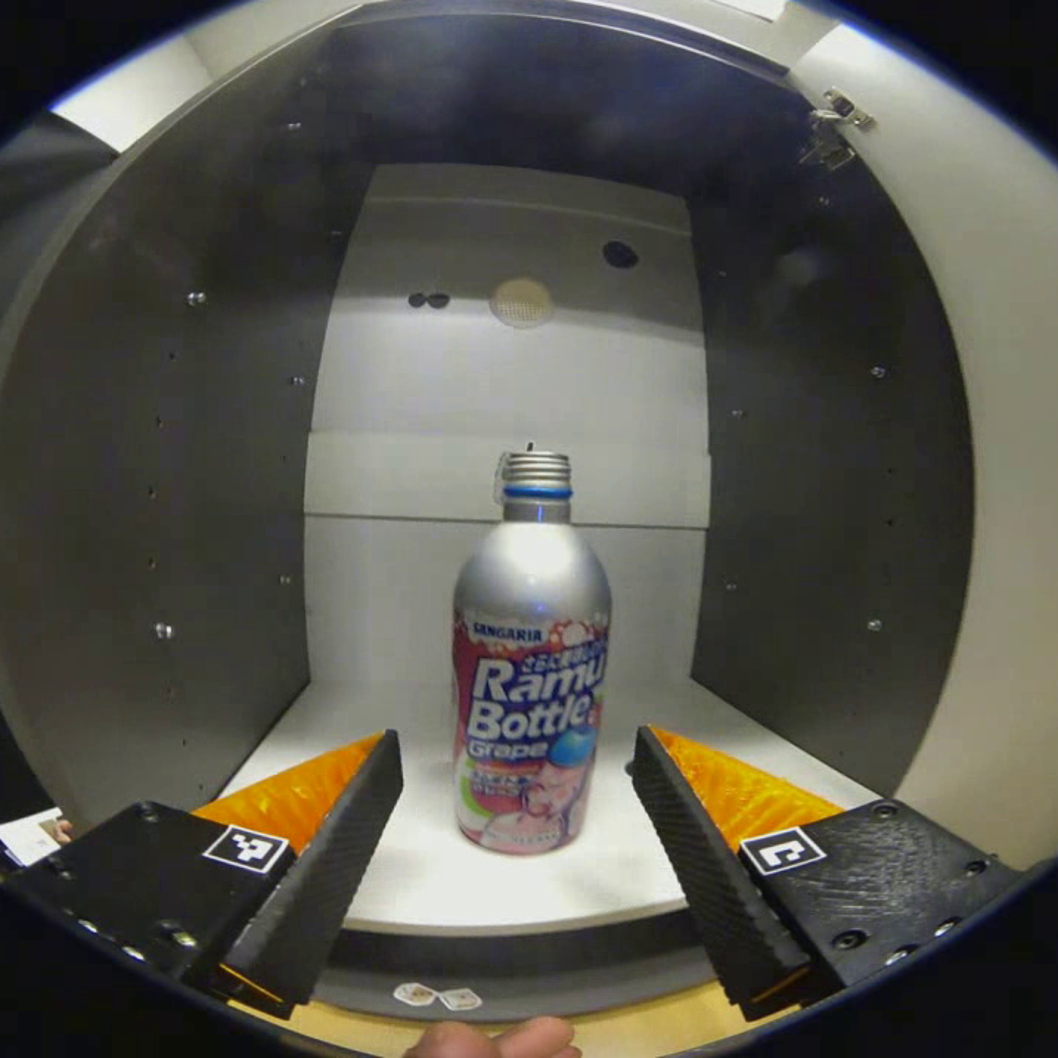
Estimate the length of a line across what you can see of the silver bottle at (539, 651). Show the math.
Actual size ≈ 5.6 cm
Edges: (451, 648), (609, 655)
Apparent size = √((609 − 451)² + (655 − 648)²) = 158 px
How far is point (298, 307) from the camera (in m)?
0.262
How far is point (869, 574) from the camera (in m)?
0.206
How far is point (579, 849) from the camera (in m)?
0.162
